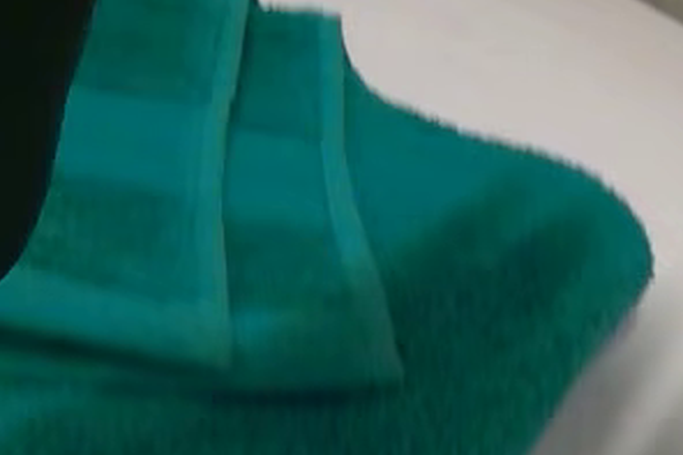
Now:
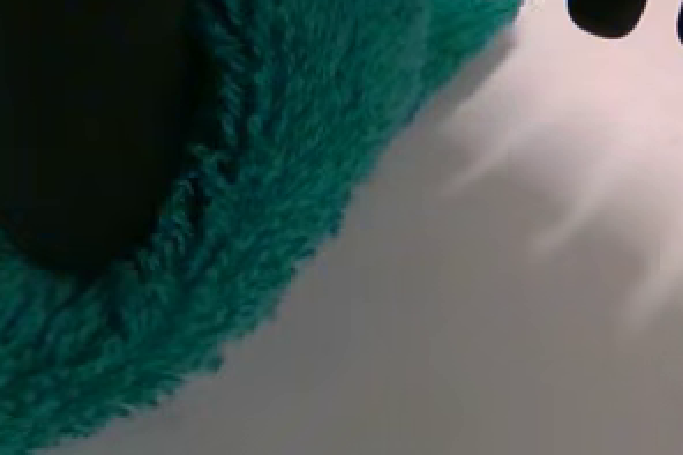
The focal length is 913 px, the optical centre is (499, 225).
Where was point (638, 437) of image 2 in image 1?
out of view
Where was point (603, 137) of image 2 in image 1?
out of view
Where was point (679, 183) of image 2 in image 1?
out of view
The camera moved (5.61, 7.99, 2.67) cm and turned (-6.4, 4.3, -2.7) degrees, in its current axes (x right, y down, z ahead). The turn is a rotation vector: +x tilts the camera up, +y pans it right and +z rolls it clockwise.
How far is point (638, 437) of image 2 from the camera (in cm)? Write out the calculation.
Same point in image 1: out of view, so can't triangulate
Estimated depth ≈ 15.8 cm
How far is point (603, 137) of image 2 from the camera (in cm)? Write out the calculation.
Same point in image 1: out of view, so can't triangulate
Estimated depth ≈ 23.5 cm
